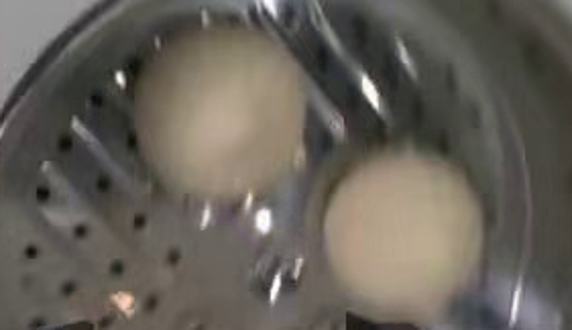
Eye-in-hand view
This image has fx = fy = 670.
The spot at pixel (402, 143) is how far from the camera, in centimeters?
About 34.1 cm
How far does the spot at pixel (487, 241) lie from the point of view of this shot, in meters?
About 0.369 m
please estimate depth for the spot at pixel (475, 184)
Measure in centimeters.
About 35.8 cm
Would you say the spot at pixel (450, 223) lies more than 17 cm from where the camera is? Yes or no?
Yes
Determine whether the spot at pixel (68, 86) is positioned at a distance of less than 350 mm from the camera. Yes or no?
Yes
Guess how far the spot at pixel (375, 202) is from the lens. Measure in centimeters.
About 30.9 cm
